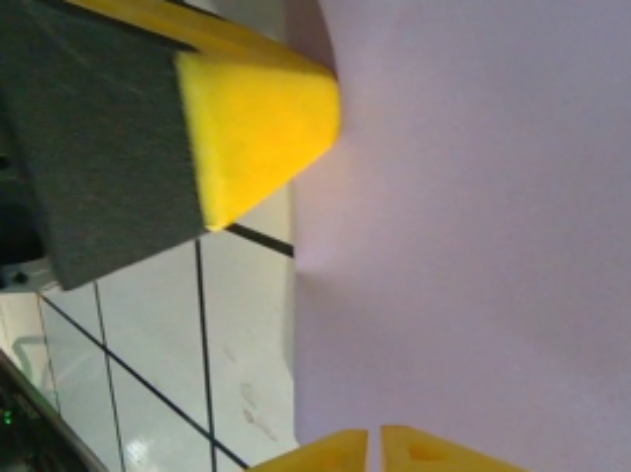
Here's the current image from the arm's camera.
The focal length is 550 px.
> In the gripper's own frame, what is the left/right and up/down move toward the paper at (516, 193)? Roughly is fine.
Roughly 3 centimeters right and 3 centimeters up.
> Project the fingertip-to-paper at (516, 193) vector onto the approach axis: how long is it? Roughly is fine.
About 4 centimeters, forward only.
